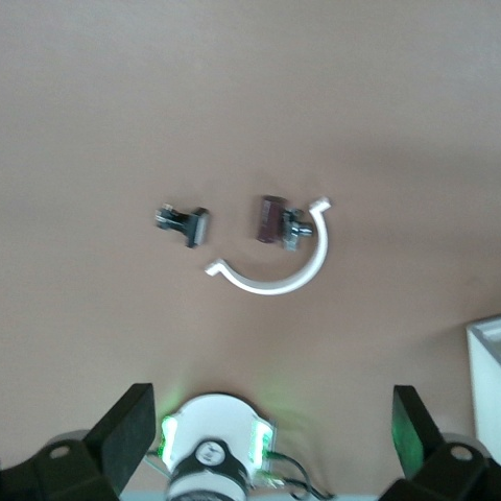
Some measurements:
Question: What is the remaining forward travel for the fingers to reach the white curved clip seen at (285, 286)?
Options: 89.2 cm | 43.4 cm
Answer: 43.4 cm

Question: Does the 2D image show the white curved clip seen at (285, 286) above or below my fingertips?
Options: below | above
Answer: above

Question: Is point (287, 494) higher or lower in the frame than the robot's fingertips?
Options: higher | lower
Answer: lower

